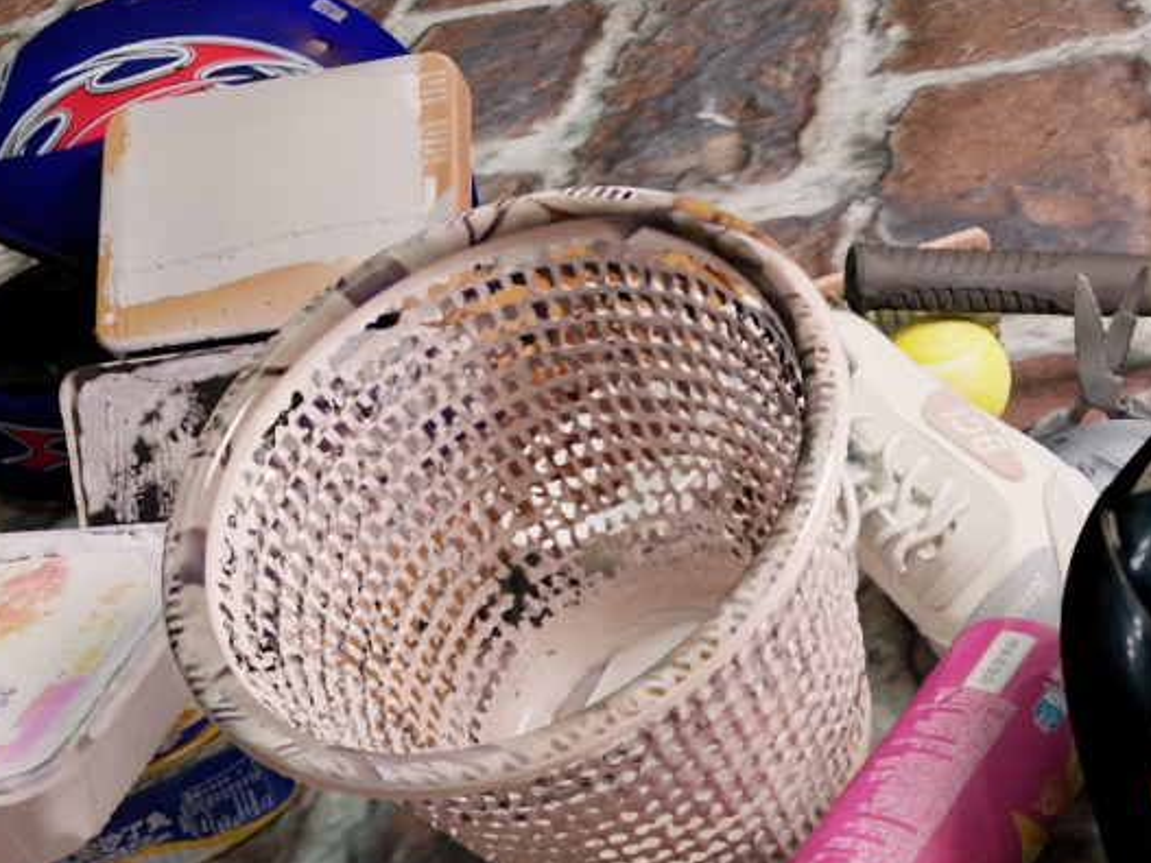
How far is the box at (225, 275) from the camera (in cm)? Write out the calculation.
Opposite edges: (465, 79), (73, 478)
Actual span ≈ 25.3 cm
Span in pixels = √((465 - 73)² + (478 - 79)²) = 559 px
Focal length ≈ 2000 px
Depth = focal length · actual span / span in pixels = 2000 · 25.3 / 559 = 90.5 cm
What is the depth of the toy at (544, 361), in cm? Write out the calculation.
Opposite edges: (340, 347), (801, 366)
Actual span ≈ 22.6 cm
Span in pixels = √((801 - 340)² + (366 - 347)²) = 461 px
Depth = focal length · actual span / span in pixels = 2000 · 22.6 / 461 = 98.0 cm
